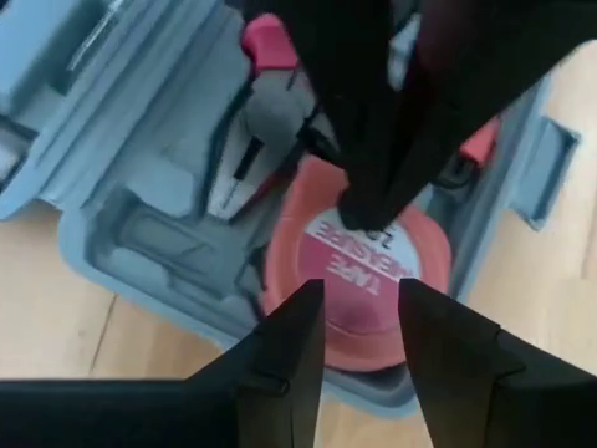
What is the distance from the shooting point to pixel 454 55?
6.1 cm

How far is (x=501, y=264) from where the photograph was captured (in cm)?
15.2

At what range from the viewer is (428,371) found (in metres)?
0.077

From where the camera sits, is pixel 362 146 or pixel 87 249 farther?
pixel 87 249

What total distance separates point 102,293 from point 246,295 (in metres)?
0.047

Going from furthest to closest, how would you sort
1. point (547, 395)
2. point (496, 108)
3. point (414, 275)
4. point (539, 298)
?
1. point (539, 298)
2. point (414, 275)
3. point (496, 108)
4. point (547, 395)

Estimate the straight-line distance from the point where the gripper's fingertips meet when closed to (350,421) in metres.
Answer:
0.057

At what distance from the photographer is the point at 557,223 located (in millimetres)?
157

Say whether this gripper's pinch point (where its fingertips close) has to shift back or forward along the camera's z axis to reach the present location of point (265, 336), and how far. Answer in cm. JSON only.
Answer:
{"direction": "back", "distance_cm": 3.8}

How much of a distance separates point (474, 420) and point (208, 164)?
10.2 cm

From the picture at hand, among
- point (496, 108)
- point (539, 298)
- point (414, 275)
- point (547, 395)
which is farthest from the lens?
point (539, 298)

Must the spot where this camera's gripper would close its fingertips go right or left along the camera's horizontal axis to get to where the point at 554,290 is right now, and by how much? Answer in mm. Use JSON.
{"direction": "right", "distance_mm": 85}

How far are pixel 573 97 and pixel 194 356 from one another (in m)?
0.184

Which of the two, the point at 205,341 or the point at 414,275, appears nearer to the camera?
the point at 414,275

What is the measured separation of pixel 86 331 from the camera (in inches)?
5.12

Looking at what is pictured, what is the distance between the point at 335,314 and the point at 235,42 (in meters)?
0.094

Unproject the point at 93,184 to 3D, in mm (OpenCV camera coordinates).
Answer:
(-58, -11, 118)

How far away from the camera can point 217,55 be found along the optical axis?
0.436ft

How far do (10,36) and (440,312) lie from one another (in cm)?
14.0

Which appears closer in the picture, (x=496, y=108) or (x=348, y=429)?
(x=496, y=108)

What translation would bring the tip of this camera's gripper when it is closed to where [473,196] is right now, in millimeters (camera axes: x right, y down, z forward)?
(45, -30, 31)

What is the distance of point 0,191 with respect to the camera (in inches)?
4.71

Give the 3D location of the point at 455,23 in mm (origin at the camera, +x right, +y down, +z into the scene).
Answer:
(25, -32, 62)

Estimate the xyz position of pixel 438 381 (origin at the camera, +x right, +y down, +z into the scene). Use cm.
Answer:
(2.6, 2.9, 7.3)

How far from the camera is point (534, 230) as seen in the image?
15.5 cm

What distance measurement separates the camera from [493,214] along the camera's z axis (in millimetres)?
134

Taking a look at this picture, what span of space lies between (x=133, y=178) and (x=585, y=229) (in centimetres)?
17.2
